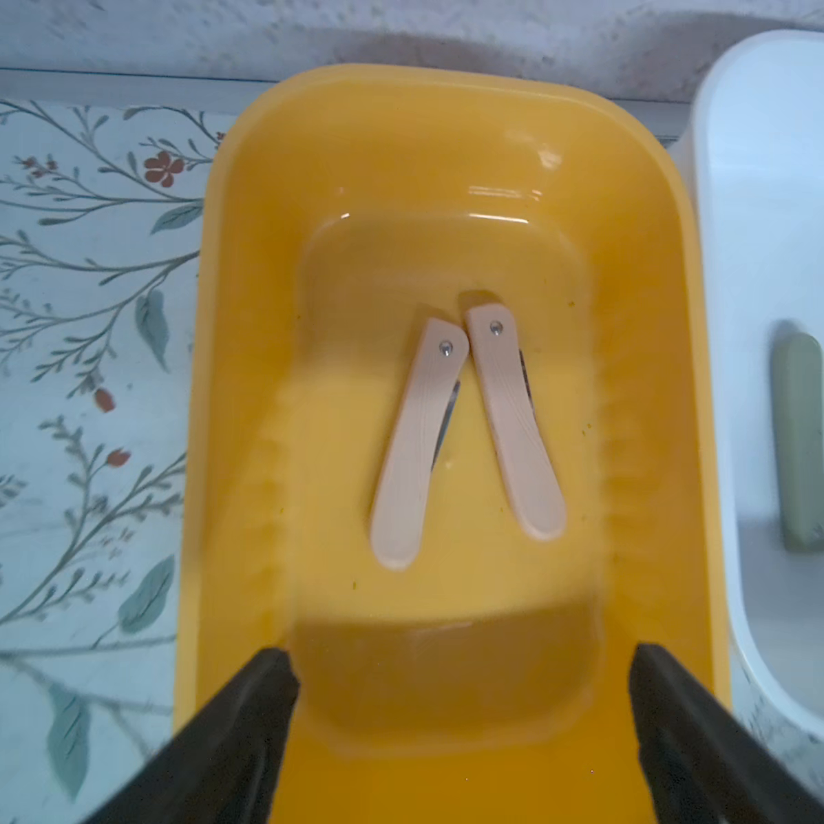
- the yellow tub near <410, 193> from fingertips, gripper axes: 2.7 centimetres to the left; 7.6 centimetres up; 15.5 centimetres forward
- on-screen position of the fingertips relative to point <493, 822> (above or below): above
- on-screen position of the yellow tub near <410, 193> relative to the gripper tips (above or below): above
